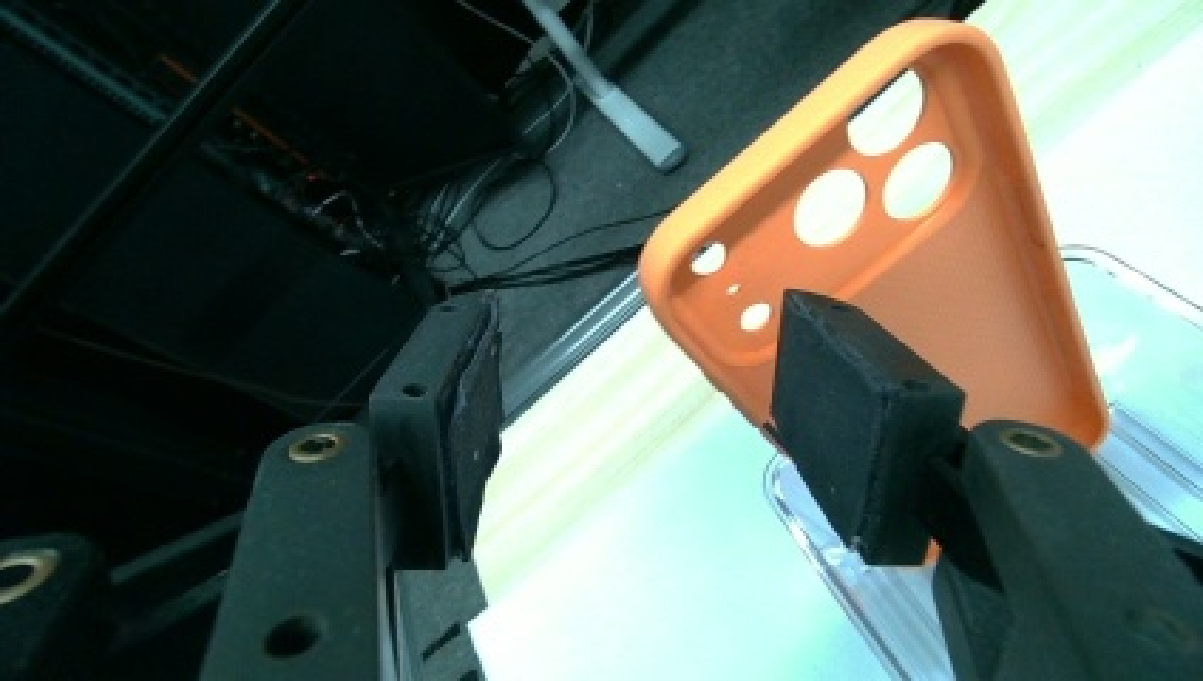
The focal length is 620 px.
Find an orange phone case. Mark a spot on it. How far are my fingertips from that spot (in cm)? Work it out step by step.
Where the fingertips would meet: pixel (655, 351), depth ≈ 11.2 cm
Orange phone case: pixel (949, 270), depth ≈ 13.7 cm
Forward = object depth - fingertip depth = 13.7 - 11.2 = 2.5 cm
Right of the fingertips ≈ 6.8 cm
Down from the fingertips ≈ -1.7 cm
Straight-line distance = sqrt(forward^2 + right^2 + down^2) = sqrt(2.5^2 + 6.8^2 + (-1.7)^2) = 7.4 cm
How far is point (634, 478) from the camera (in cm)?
27.8
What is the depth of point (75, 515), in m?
0.90
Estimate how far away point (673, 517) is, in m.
0.25
